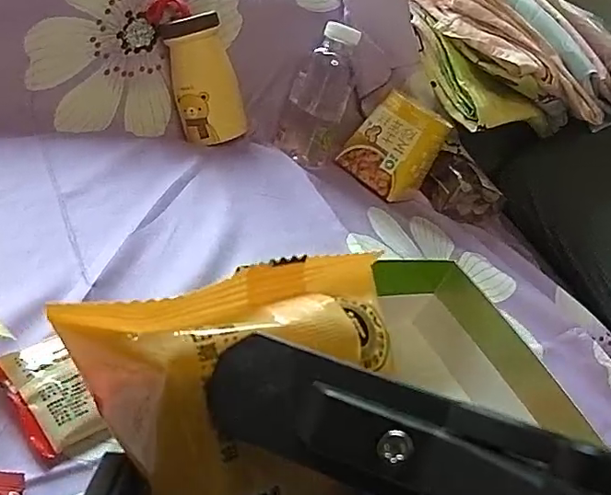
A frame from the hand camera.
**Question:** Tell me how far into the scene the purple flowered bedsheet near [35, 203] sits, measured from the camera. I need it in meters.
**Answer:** Approximately 0.399 m.

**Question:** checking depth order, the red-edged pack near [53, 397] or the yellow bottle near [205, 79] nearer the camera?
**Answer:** Should be the red-edged pack.

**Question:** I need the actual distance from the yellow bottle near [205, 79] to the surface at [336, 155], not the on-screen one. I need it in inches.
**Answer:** About 7.6 in, straight-line.

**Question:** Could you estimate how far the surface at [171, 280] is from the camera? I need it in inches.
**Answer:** About 15.5 in from the camera.

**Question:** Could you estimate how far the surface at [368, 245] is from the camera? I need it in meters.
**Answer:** Estimated at 0.550 m.

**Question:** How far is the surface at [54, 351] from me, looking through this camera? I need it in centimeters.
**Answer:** The depth is 29.1 cm.

